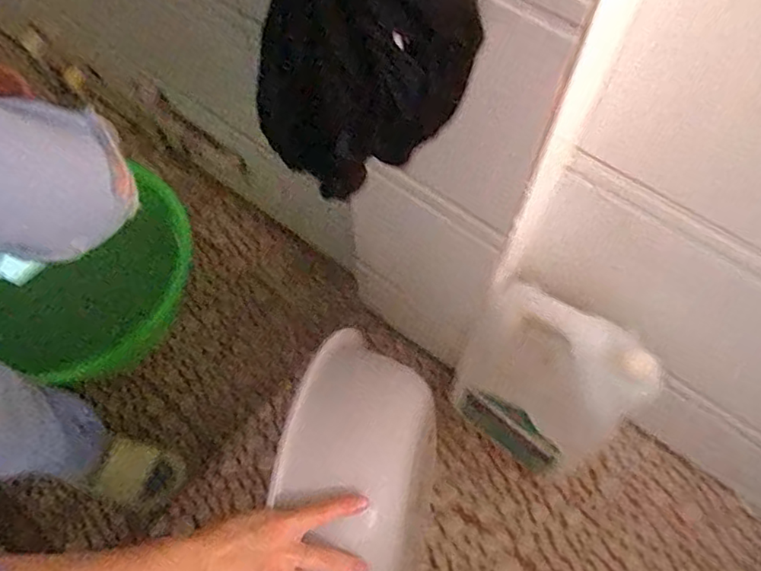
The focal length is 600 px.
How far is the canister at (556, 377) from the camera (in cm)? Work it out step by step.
Endpoints: (483, 312), (620, 425)
Actual size ≈ 26.3 cm
Size in pixels = √((620 − 483)² + (425 − 312)²) = 178 px
Distance from the camera = focal length × actual size / size in pixels = 600 × 26.3 / 178 = 88.7 cm
